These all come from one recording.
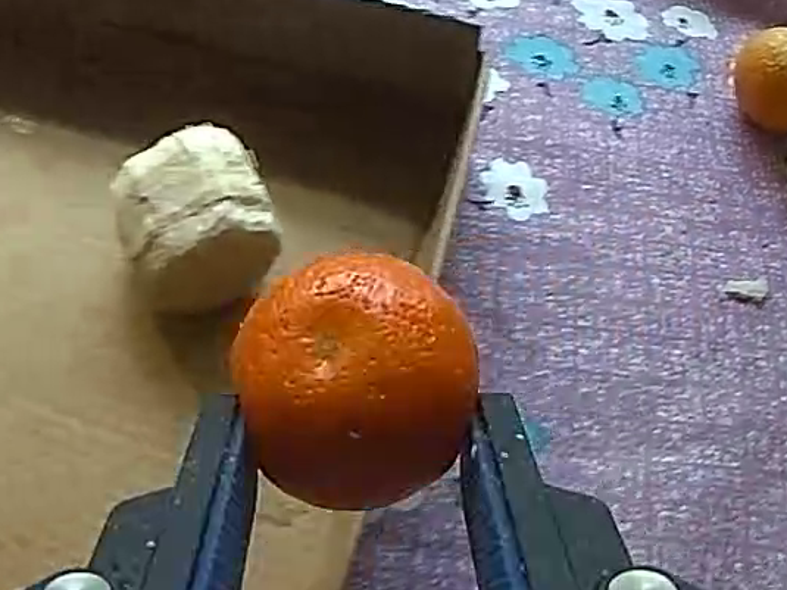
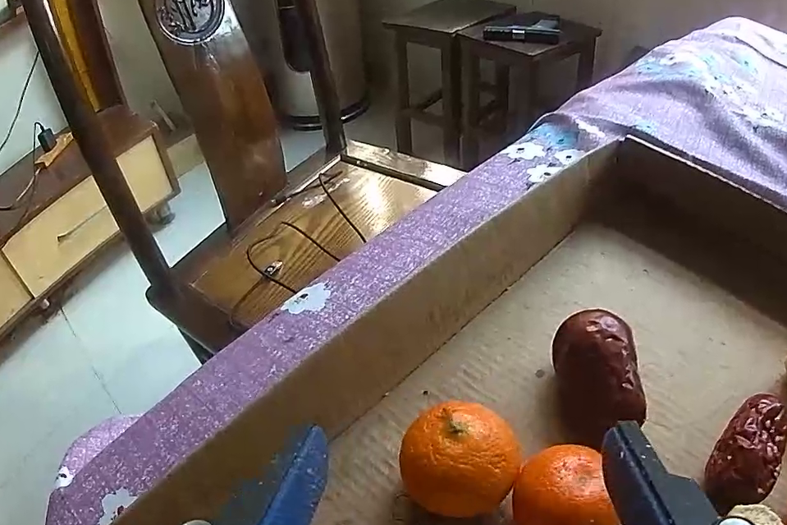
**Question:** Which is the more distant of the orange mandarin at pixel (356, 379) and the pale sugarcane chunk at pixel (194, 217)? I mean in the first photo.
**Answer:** The pale sugarcane chunk

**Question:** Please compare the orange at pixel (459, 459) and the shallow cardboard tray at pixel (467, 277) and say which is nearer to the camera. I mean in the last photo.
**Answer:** The orange

